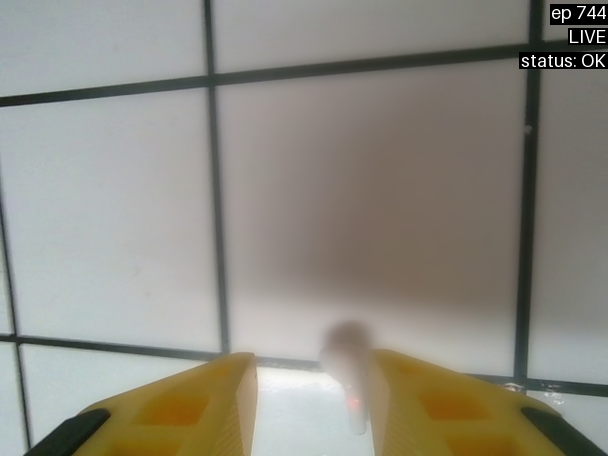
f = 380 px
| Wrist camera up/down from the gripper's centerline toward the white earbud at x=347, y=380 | Down. |
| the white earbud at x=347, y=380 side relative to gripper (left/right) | Right. |
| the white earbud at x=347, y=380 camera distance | 126 mm. |
